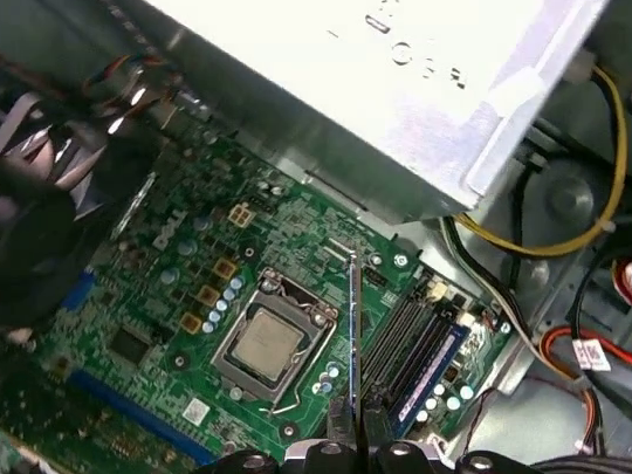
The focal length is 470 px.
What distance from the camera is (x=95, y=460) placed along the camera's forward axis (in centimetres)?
21.2

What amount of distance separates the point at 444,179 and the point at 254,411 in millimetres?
195

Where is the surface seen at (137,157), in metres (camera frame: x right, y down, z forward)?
(-0.079, -0.035, 0.208)

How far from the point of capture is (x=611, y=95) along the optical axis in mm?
197

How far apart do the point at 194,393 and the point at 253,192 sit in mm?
121

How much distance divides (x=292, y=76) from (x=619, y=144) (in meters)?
0.163

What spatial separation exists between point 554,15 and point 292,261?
180 mm

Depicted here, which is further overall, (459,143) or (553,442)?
(553,442)

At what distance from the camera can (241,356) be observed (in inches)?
10.30

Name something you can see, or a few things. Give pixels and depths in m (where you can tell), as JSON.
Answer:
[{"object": "stick", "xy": [352, 337]}, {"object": "processor socket", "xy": [265, 347], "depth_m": 0.261}]

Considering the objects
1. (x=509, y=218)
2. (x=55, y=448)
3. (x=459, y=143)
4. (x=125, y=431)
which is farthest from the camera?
(x=509, y=218)

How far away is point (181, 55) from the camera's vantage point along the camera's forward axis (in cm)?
17.1

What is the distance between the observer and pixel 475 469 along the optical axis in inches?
3.98

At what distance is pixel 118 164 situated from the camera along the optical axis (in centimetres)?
20.0

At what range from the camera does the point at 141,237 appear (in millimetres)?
270

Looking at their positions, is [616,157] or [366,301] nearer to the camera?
[616,157]

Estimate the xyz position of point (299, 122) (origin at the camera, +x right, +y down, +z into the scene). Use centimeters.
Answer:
(-0.6, -3.9, 15.8)

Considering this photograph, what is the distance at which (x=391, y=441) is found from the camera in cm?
11.5
